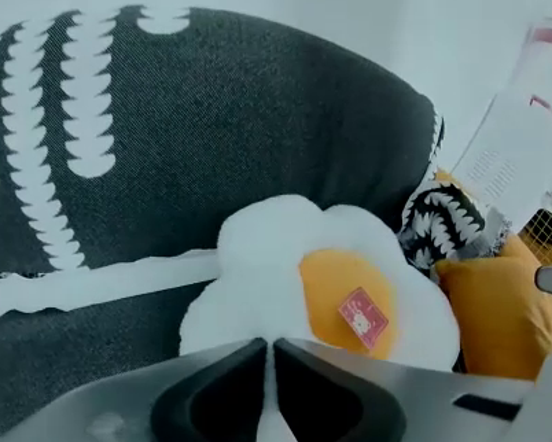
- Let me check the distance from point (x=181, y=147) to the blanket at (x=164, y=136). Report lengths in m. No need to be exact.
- 0.02 m
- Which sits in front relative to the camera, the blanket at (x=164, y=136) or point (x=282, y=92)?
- The blanket at (x=164, y=136)
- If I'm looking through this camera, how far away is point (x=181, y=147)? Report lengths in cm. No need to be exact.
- 18 cm
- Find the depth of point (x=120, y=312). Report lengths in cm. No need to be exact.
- 17 cm
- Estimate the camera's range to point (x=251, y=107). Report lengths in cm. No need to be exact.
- 19 cm
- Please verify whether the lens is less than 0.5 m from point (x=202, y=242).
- Yes
